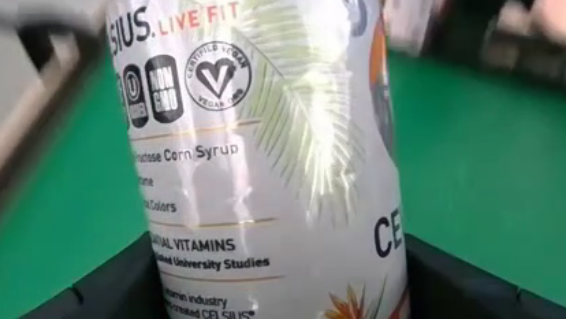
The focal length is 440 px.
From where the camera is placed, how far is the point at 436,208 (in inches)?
15.89

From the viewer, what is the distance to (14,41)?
4.968ft

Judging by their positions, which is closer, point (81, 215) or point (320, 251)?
point (320, 251)

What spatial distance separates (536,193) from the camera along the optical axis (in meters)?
0.419

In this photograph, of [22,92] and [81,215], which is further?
[22,92]

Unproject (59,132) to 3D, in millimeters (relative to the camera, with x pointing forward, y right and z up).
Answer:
(419, -221, 27)

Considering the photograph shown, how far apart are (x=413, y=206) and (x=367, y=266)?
33.7cm

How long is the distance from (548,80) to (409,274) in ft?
1.527

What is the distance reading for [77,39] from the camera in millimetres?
450

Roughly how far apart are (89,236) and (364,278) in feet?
1.123

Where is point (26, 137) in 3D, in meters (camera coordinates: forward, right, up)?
(0.400, -0.245, 0.021)

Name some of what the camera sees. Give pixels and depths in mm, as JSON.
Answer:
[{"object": "silver beverage can", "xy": [264, 160], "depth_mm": 77}]

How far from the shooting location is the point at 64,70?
1.445 ft

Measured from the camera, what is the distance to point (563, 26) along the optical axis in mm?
487

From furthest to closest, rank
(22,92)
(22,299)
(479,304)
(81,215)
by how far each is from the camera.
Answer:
(22,92) → (81,215) → (22,299) → (479,304)

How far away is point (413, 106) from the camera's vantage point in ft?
1.509

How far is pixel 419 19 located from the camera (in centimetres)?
48.5

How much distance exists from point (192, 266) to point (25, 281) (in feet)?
1.111
